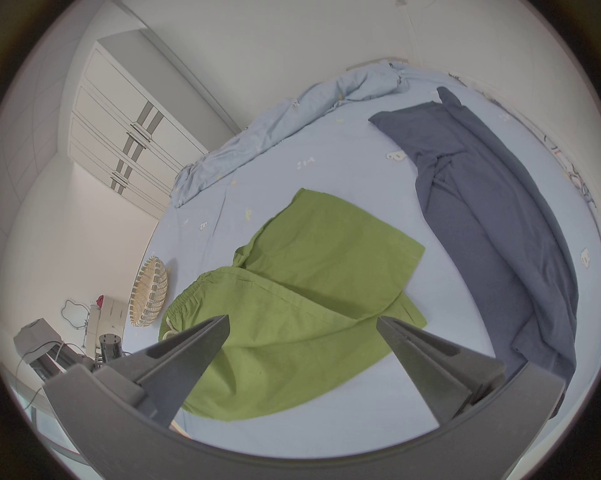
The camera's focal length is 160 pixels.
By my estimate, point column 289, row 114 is 52.3 cm from the camera.
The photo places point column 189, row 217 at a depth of 63.7 cm.
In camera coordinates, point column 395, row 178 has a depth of 25.3 cm.
